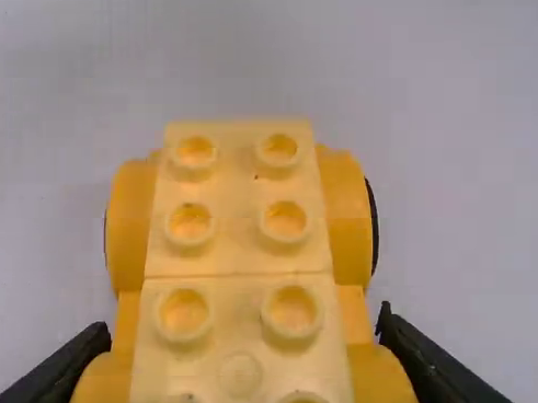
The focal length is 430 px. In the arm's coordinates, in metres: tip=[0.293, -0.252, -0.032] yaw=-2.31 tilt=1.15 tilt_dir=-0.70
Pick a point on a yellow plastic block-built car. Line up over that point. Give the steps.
Yellow plastic block-built car: pixel (239, 320)
Spot straight below the gripper: (245, 342)
Error right in the picture ~ 0.002 m
Error up in the picture ~ -0.008 m, after correcting for the viewing angle (in raw pixels, the point is above the landing spot)
Picture right, in the arm's axes = (cos(yaw), sin(yaw)) = (cos(-2.31), sin(-2.31)) = (-0.674, -0.739)
Picture up, in the arm's axes = (-sin(yaw), cos(yaw)) = (0.739, -0.674)
Move = error right * picture right + error up * picture up = 0.002 * (-0.674, -0.739) + (-0.008) * (0.739, -0.674) = (-0.007, 0.004) m
Target = tip + move = (0.293, -0.252) + (-0.007, 0.004) = (0.286, -0.248) m
Distance to move = sqrt((-0.007)**2 + 0.004**2) = 0.008 m
Already lined up (within 0.02 m)? 0.008 < 0.02, so yes
